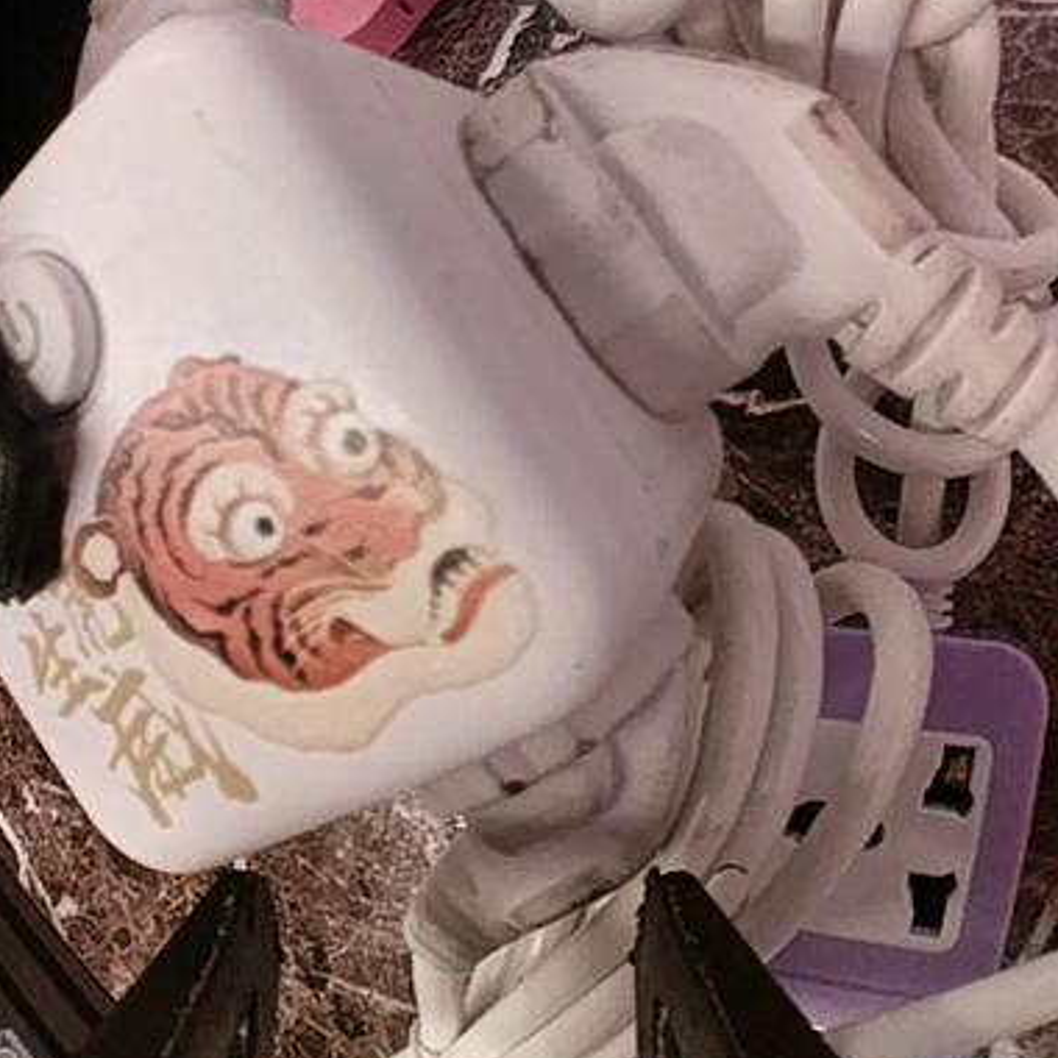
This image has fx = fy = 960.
[request] Width of the tiger sticker located at <318, 583> please.
(a) 1.1 inches
(b) 0.7 inches
(c) 0.4 inches
[reply] (a) 1.1 inches
[request] If I'm looking through this camera, how far away is the tiger sticker located at <318, 583>?
(a) 1.4 inches
(b) 2.5 inches
[reply] (b) 2.5 inches
